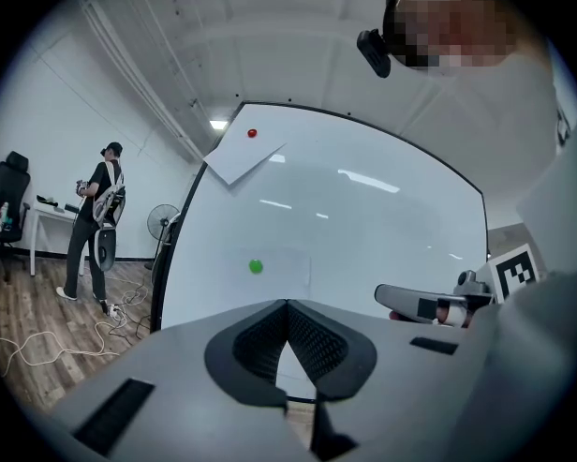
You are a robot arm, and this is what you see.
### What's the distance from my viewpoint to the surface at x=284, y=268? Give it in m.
about 0.312 meters

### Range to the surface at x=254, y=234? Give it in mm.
about 328 millimeters

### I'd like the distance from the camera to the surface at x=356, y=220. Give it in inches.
about 12.8 inches

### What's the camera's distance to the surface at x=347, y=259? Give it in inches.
about 12.2 inches

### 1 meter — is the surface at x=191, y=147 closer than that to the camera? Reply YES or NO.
NO

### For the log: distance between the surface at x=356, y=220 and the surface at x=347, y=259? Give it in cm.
about 9.7 centimeters

